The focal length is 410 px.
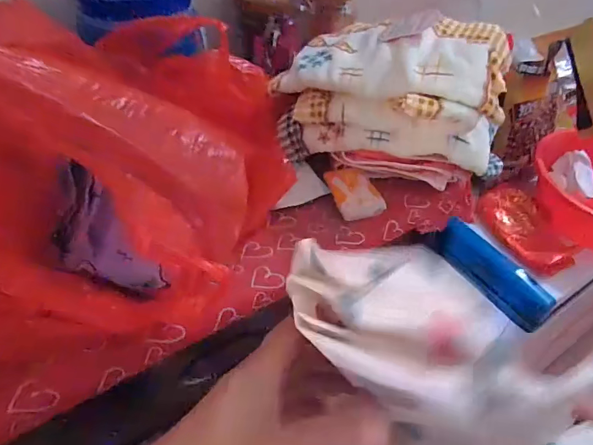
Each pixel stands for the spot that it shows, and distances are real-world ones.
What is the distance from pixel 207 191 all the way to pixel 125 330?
15.1cm

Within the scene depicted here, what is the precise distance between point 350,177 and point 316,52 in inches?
6.21

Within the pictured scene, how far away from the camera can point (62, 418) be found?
0.381m

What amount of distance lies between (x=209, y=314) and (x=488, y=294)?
54.7 cm

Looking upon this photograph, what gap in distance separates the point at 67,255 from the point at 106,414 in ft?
0.493

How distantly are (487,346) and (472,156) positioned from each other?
371 mm

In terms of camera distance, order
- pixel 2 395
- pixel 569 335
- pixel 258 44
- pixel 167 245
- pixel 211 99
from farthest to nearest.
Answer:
pixel 569 335 → pixel 258 44 → pixel 211 99 → pixel 2 395 → pixel 167 245

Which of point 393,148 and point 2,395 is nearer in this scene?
point 2,395

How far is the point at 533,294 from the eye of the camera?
66.4 cm

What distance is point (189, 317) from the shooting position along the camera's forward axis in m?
0.415

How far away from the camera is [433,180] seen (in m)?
0.503

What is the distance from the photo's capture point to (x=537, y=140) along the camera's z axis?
786mm

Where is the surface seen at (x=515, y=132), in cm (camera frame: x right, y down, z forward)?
(41.2, -17.0, 73.9)

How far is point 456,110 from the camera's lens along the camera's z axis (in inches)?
16.67

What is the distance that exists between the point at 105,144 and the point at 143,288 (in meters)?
0.153

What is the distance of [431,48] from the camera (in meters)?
0.455

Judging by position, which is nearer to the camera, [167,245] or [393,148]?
[167,245]

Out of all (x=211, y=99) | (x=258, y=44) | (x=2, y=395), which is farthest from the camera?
(x=258, y=44)

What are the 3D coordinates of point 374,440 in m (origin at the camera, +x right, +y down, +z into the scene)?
(0.034, 0.094, 0.170)

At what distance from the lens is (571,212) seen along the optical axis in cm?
68.3

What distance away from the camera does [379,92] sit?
466 millimetres

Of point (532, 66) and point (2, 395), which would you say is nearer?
point (2, 395)

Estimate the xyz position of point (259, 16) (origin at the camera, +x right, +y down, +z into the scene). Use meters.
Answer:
(-0.050, -0.302, 0.646)
